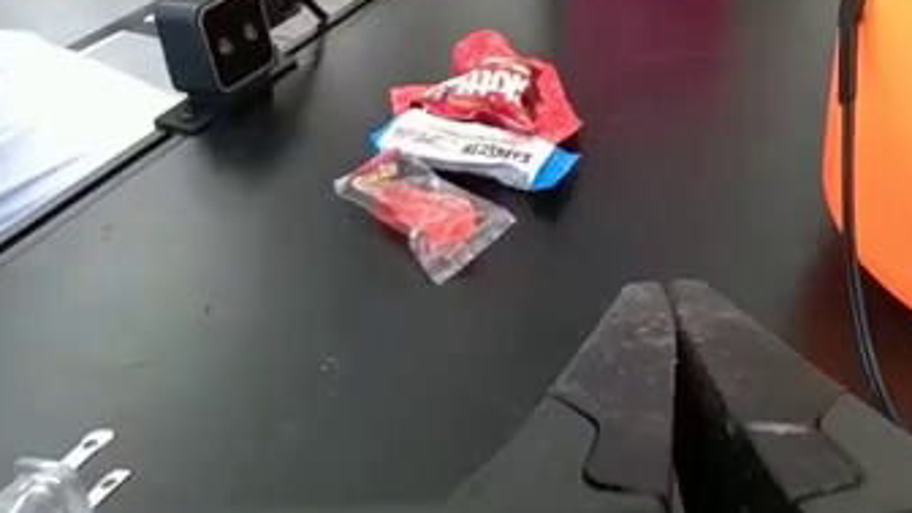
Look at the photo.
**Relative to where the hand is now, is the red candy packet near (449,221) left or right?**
Left

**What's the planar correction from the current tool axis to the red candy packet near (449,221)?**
Left by 59 millimeters and down by 76 millimeters

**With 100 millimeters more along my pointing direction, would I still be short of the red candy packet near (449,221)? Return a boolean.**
True

